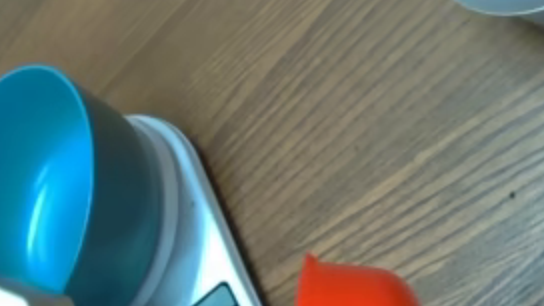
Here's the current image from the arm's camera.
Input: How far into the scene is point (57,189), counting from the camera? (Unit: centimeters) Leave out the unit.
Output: 43.7
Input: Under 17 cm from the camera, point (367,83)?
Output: No.
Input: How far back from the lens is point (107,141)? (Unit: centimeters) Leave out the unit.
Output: 33.7
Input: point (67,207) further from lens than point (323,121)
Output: Yes.
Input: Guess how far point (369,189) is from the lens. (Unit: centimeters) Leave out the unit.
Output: 34.0
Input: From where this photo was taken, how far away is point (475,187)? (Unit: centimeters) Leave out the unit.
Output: 30.4
